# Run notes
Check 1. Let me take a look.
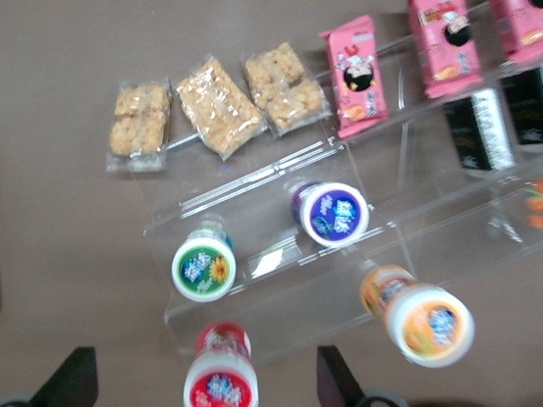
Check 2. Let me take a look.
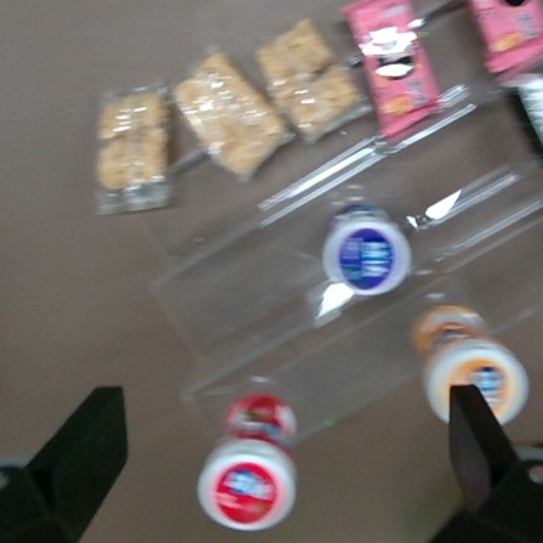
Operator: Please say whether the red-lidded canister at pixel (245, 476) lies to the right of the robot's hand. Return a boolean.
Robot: False
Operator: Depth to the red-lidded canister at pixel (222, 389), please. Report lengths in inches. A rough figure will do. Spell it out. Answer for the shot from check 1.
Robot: Eleven inches.
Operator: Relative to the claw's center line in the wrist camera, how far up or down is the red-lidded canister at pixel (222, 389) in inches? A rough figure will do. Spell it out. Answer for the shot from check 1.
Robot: Three inches down.
